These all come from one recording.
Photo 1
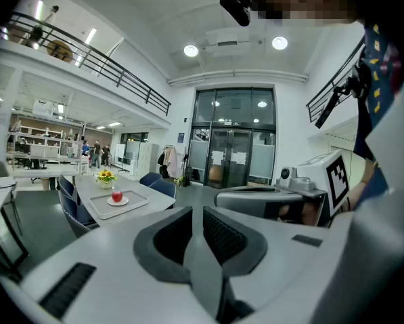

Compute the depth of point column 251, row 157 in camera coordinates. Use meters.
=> 3.69 m.
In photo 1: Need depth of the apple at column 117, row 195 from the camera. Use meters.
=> 0.57 m.
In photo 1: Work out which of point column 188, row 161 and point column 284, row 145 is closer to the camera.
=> Point column 284, row 145.
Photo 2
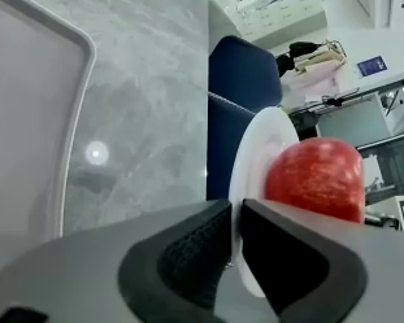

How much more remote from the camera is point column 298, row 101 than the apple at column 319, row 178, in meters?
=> 2.74 m.
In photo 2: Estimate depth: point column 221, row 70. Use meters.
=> 0.67 m.
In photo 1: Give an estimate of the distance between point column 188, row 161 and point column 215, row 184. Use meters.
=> 1.47 m.
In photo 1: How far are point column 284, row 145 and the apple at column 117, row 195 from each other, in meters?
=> 4.01 m.
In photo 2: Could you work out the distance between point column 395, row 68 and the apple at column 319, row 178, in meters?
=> 3.73 m.
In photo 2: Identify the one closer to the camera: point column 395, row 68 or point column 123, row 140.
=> Point column 123, row 140.
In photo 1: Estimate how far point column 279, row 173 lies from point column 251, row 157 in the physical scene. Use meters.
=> 1.15 m.
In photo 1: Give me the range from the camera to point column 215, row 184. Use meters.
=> 4.10 m.
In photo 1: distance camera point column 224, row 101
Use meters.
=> 4.04 m.
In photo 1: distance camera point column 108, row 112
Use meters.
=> 2.99 m.
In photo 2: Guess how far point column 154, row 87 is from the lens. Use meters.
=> 0.31 m.
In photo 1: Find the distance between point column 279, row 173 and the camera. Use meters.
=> 2.86 m.
